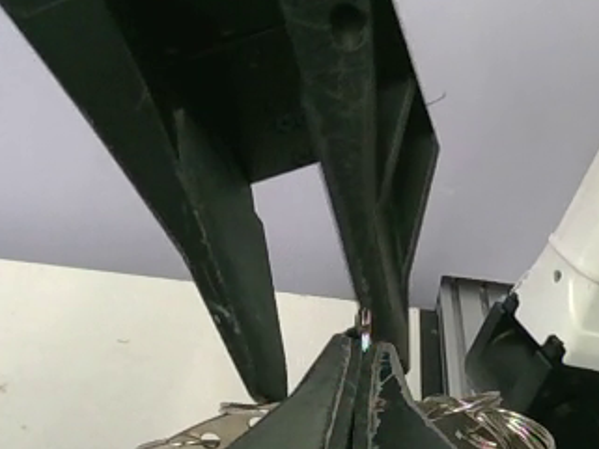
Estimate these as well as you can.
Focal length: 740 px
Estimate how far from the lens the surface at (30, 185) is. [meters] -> 0.762 meters
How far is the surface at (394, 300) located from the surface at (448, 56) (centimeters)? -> 52.6 centimeters
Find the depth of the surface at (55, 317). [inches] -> 25.6 inches
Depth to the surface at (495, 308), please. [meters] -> 0.426 meters
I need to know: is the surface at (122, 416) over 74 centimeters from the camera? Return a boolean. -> false
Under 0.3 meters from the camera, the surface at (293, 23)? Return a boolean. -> true
